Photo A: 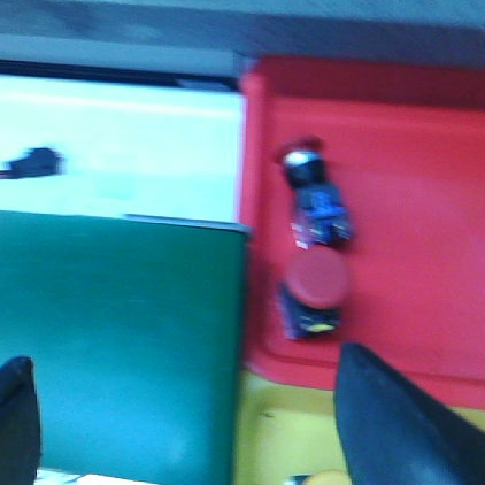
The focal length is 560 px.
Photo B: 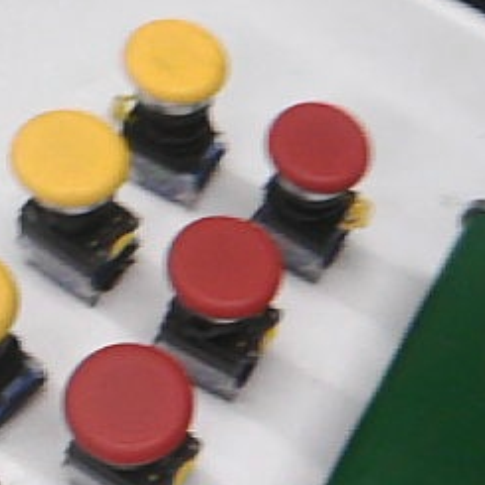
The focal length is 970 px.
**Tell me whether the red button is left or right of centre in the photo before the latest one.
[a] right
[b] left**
a

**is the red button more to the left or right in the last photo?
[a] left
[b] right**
a

